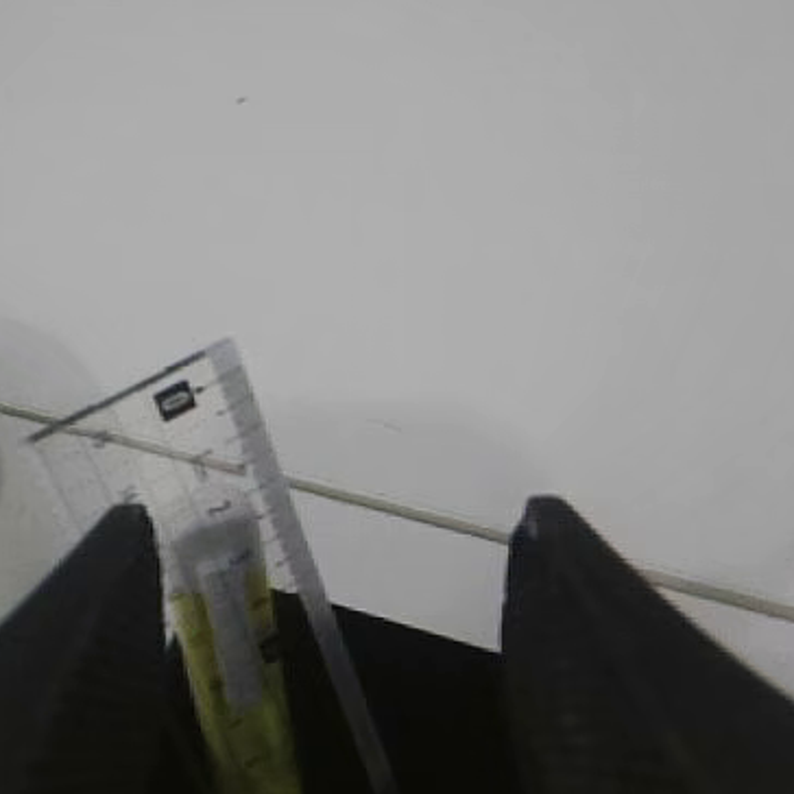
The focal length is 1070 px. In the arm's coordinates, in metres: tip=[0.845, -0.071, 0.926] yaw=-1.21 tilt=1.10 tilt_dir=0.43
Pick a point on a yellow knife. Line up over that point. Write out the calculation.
Yellow knife: pixel (241, 723)
Where the gripper would land: (373, 708)
Error right in the image ≈ -0.022 m
Error up in the image ≈ 0.001 m
Image right, in the arm's axes = (cos(yaw), sin(yaw)) = (cos(-1.21), sin(-1.21)) = (0.353, -0.936)
Image up, in the arm's axes = (-sin(yaw), cos(yaw)) = (0.936, 0.353)
Move = error right × image right + error up × image up = -0.022 × (0.353, -0.936) + 0.001 × (0.936, 0.353) = (-0.007, 0.021) m
Goal = tip + move = (0.845, -0.071) + (-0.007, 0.021) = (0.838, -0.050) m
Length of the move = √((-0.007)² + 0.021²) = 0.022 m
Lined up already (within 0.02 m)? 0.022 ≥ 0.02, so no
